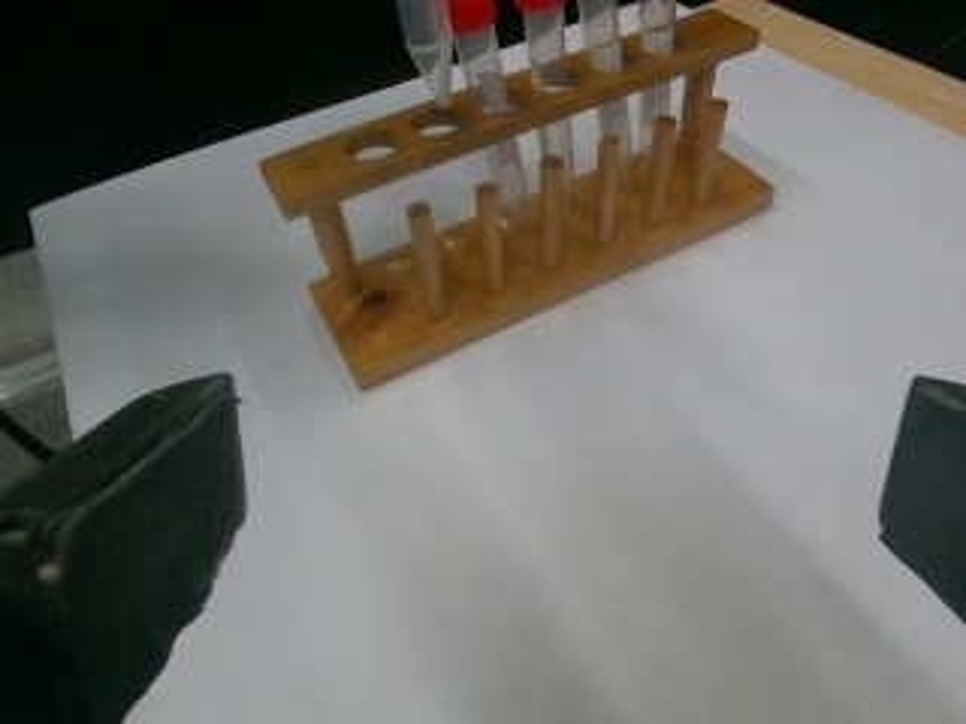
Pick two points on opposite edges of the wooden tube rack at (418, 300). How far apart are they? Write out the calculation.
Physical span ≈ 19.5 cm
Edge pixels: (331, 268), (724, 106)
Span in pixels = √((724 − 331)² + (268 − 106)²) = 425 px
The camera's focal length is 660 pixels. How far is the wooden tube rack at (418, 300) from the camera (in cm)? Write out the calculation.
Distance = focal length × physical span ÷ span in pixels = 660 × 19.5 ÷ 425 = 30.3 cm
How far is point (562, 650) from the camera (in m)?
0.216
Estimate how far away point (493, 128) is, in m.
0.273
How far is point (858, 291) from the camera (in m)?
0.312
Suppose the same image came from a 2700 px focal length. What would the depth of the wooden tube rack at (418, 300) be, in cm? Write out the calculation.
Distance = focal length × physical span ÷ span in pixels = 2700 × 19.5 ÷ 425 = 123.9 cm
